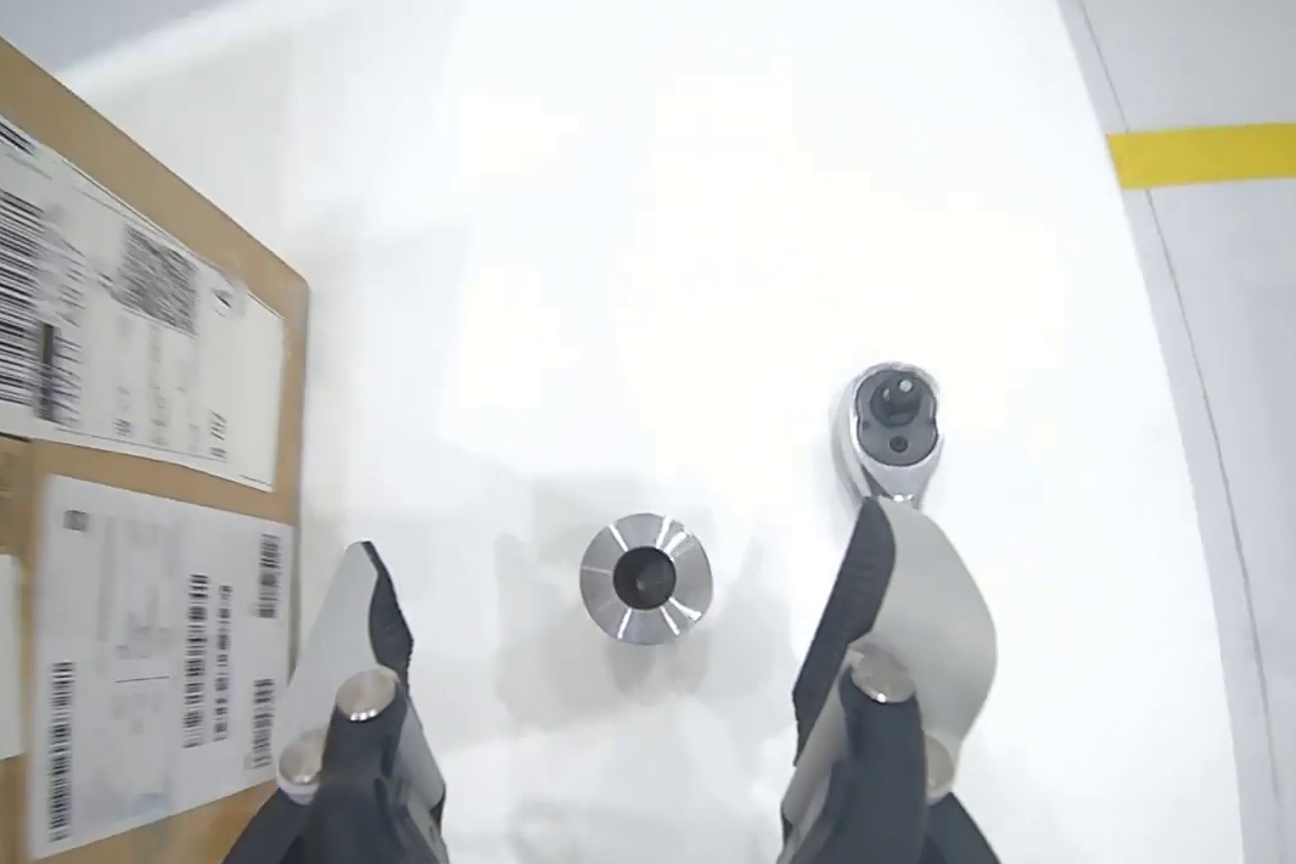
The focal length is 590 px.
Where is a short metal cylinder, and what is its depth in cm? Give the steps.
Location: (648, 585)
Edges: (581, 579), (712, 579)
Size in the image = 712 - 581 = 131 px
Real size ~ 4.1 cm
Distance from the camera = focal length * real size / size in the image = 590 * 4.1 / 131 = 18.5 cm
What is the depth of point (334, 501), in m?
0.26
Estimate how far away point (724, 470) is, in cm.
22.9
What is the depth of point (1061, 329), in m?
0.21
